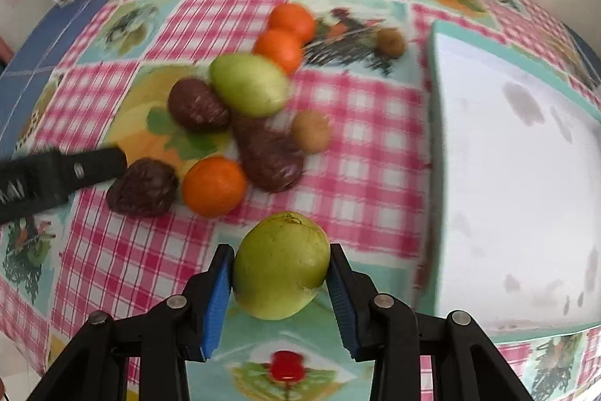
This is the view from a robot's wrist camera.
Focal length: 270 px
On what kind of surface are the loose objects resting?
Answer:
They are resting on a patterned tablecloth with pink-and-white checks and printed pictures.
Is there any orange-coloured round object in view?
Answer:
Yes, there are orange-coloured round objects in view.
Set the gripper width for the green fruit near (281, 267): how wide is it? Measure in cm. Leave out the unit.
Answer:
3.7
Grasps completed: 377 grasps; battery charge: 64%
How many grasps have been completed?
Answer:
A total of 377 grasps have been completed.
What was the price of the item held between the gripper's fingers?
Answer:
The photo cannot show its price.
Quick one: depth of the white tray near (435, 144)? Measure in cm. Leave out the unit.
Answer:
14.9
